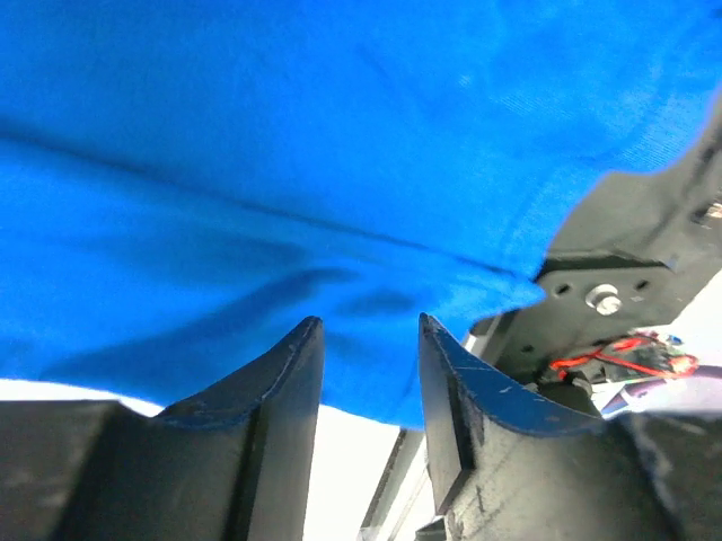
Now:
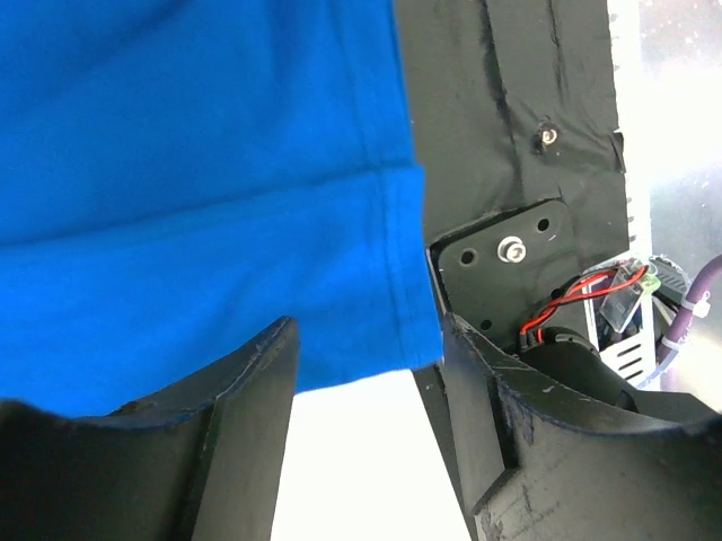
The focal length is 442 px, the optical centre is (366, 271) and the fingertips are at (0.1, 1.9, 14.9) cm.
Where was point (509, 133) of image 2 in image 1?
[687, 189]
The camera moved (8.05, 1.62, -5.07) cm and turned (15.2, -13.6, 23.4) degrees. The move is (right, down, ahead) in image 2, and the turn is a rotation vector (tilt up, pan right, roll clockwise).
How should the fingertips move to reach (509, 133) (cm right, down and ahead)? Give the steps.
In image 1: (687, 189)
Lens distortion: small
Corrected for the turn = (687, 189) rotated by (-15.2, 13.6, -23.4) degrees = (804, 137)
Shift in x = 804 - 509 = 295 px
Pixels from centre = 804 - 366 = 438 px
Depth = (focal length * move right - pixels from centre * move ahead) / shift = (442 * 8.05 - 438 * (-5.07)) / 295 = (3558.1 - (-2220.66)) / 295 = 5778.76 / 295 = 19.6 cm
Right of the camera = (x - centre x) * depth / focal length = (509 - 366) * 19.6 / 442 = 6.3 cm
Down from the camera = (y - centre y) * depth / focal length = (133 - 271) * 19.6 / 442 = -6.1 cm
From the fingertips = (right, down, depth) - fingertips = (6.3, -6.1, 19.6) - (0.1, 1.9, 14.9) = (6.2, -8.0, 4.7) cm
Would closing now pinch that exact spot? no
